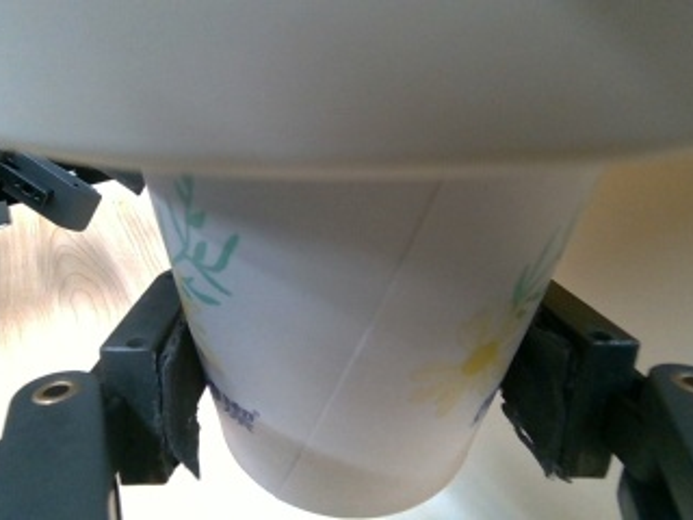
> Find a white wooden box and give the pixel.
no white wooden box in view
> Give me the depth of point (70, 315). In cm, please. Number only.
27
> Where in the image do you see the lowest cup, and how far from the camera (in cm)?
(358, 269), 5 centimeters
